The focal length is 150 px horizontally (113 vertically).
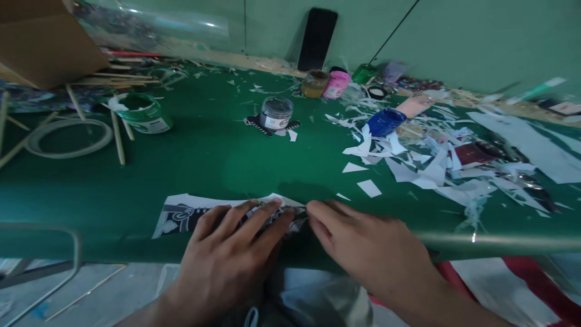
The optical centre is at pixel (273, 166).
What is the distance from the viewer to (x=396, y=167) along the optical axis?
0.891 feet

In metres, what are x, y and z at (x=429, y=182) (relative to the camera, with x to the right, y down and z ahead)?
(0.262, 0.036, 0.247)

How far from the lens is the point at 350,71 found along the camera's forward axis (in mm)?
449

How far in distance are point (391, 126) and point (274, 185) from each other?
27.7 cm

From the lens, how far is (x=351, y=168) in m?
0.26

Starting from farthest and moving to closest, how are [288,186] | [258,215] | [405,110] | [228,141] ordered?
[405,110] → [228,141] → [288,186] → [258,215]

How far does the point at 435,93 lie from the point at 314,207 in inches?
25.30

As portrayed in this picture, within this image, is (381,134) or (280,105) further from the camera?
(381,134)

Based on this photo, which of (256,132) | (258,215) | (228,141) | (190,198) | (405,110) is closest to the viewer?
(258,215)

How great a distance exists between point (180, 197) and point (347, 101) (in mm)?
450

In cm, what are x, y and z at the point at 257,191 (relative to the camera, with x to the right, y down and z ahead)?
(-2.3, 4.6, 20.5)

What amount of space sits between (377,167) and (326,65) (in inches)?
18.72

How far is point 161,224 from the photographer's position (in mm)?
167

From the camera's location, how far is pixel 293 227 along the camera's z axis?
0.612 ft

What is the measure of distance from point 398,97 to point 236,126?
488 millimetres

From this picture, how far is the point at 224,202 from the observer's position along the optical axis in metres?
0.19

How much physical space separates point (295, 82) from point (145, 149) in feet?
1.28

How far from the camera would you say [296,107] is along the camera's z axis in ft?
1.08

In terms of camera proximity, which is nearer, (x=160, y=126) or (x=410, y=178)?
(x=160, y=126)

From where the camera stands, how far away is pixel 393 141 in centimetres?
28.8

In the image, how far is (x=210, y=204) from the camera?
0.19 m

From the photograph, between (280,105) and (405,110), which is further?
(405,110)

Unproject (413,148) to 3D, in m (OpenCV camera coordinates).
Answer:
(0.294, -0.051, 0.308)
